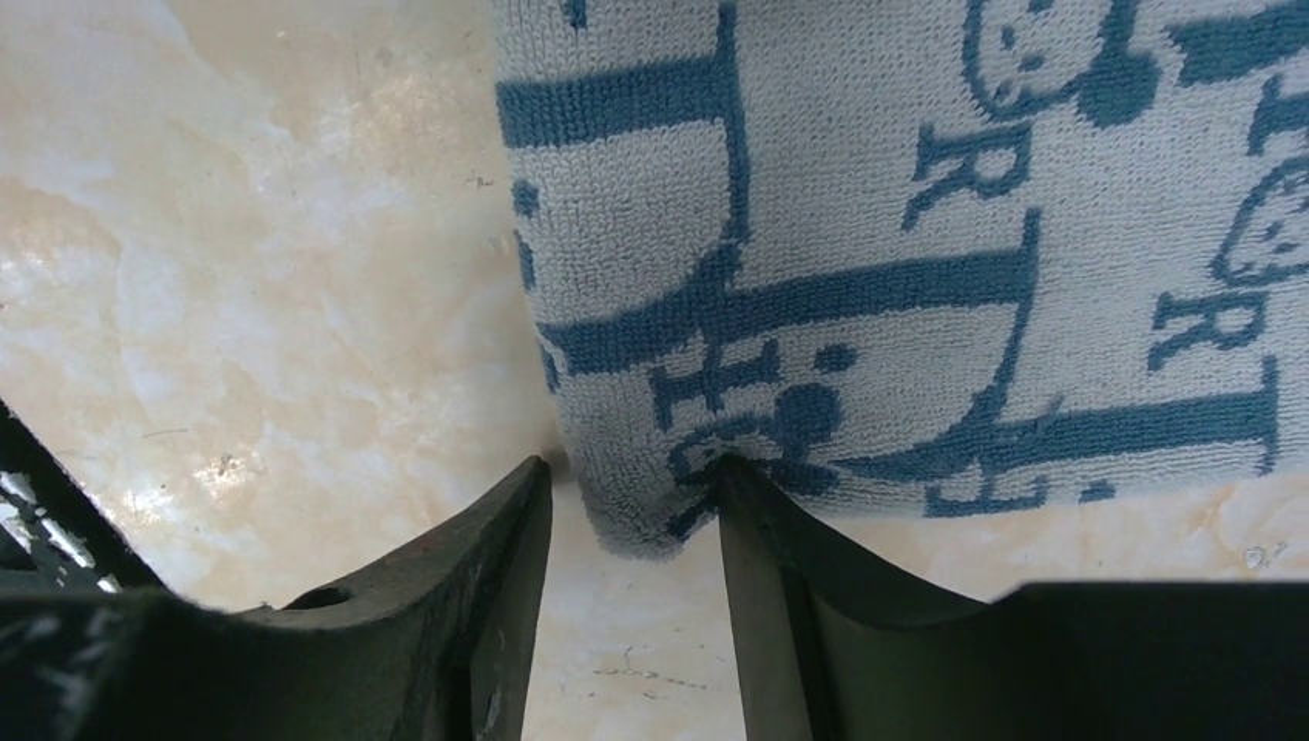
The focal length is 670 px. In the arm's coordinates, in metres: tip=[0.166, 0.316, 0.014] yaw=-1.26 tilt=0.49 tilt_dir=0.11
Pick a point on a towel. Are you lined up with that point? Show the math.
Towel: at (916, 224)
Where the gripper would land: (637, 467)
Offset right in the image ≈ 0.048 m
Offset up in the image ≈ 0.056 m
Image right, in the arm's axes = (cos(yaw), sin(yaw)) = (cos(-1.26), sin(-1.26)) = (0.306, -0.952)
Image up, in the arm's axes = (-sin(yaw), cos(yaw)) = (0.952, 0.306)
Move = offset right × image right + offset up × image up = 0.048 × (0.306, -0.952) + 0.056 × (0.952, 0.306) = (0.068, -0.029) m
Goal = tip + move = (0.166, 0.316) + (0.068, -0.029) = (0.234, 0.287) m
Length of the move = √(0.068² + (-0.029)²) = 0.074 m
Lined up (within 0.02 m)? 0.074 ≥ 0.02, so no
